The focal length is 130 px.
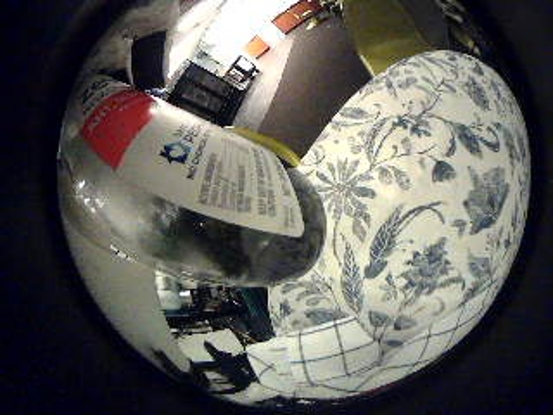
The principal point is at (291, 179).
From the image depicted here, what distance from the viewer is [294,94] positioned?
1756 millimetres

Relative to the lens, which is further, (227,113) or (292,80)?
(227,113)

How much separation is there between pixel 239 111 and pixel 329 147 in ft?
11.587

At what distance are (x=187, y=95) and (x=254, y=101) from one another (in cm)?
176.4

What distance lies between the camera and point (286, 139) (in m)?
1.586

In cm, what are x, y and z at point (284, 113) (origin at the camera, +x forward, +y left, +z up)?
(177.2, 14.9, 87.5)

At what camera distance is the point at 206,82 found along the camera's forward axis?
239.1cm

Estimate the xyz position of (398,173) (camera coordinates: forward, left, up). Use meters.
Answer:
(0.145, -0.140, 0.000)

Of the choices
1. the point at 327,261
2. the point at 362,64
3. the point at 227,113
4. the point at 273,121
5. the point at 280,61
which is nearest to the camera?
the point at 327,261

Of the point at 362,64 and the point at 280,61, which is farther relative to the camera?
the point at 280,61

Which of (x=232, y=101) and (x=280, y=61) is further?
(x=232, y=101)

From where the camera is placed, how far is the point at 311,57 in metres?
1.756

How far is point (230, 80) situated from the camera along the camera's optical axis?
9.164ft

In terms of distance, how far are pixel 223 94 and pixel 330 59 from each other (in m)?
2.789

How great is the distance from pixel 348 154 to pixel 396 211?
4.39 inches

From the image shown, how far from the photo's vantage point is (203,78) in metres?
2.288

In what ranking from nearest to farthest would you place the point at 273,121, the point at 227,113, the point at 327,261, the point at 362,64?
the point at 327,261, the point at 362,64, the point at 273,121, the point at 227,113

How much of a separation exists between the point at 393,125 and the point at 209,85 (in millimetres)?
3911

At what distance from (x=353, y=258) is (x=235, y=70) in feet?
14.247

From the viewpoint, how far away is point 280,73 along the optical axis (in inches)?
87.75

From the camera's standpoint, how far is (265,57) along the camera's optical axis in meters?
3.309

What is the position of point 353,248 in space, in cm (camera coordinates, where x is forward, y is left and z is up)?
(15.8, -8.3, -10.5)

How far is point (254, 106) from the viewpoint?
2.464 m
